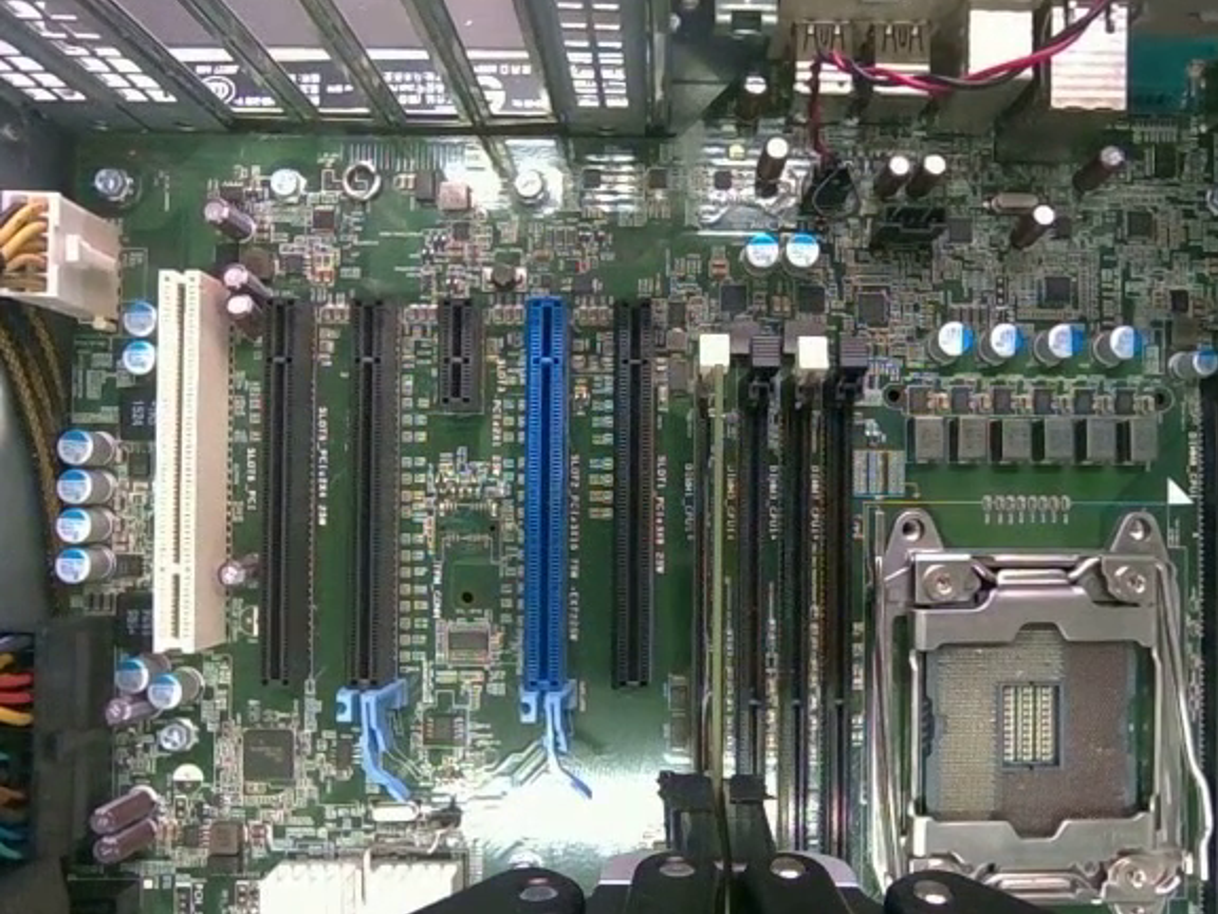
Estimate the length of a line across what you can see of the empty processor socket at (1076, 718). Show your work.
True span ~ 7.7 cm
Endpoints: (874, 715), (1193, 721)
Apparent span = sqrt((1193 - 874)**2 + (721 - 715)**2) = 319 px
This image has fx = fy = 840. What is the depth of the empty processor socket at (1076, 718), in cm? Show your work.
Distance = focal length * true span / apparent span = 840 * 7.7 / 319 = 20.3 cm
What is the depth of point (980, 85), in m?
0.179
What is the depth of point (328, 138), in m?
0.201
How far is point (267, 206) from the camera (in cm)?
20.0
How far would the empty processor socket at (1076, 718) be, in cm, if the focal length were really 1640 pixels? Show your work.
Distance = focal length * true span / apparent span = 1640 * 7.7 / 319 = 39.6 cm
